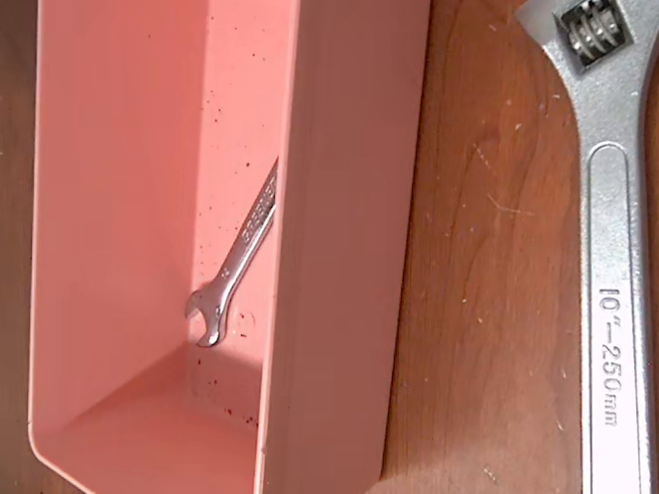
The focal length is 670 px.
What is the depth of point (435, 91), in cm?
26.5
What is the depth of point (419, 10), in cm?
25.0
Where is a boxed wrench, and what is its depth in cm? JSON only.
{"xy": [233, 259], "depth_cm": 33.6}
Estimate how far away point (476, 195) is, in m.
0.257
